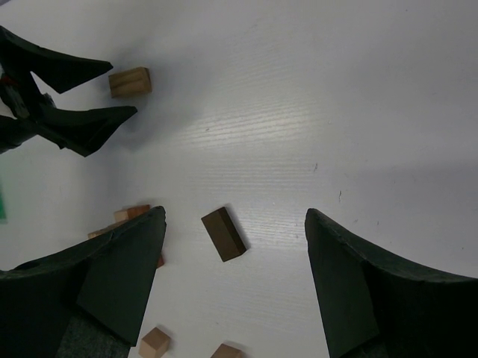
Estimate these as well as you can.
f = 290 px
> So in this frame, is the dark brown block at (222, 233) off to the left or the right of the gripper? Format: JSON
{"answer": "left"}
> Holding the gripper in place, does the tan block at (154, 343) have to shift left to align with it horizontally? Format: JSON
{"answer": false}
> Determine whether a 0.2 m forward translation of the gripper moves the fingertips beyond the point level with the dark brown block at (222, 233). Format: JSON
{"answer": true}
> In the wrist camera image, which vertical direction is the dark brown block at (222, 233) from the tan block at (154, 343)? Reply with down or up. Format: JSON
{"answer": "up"}
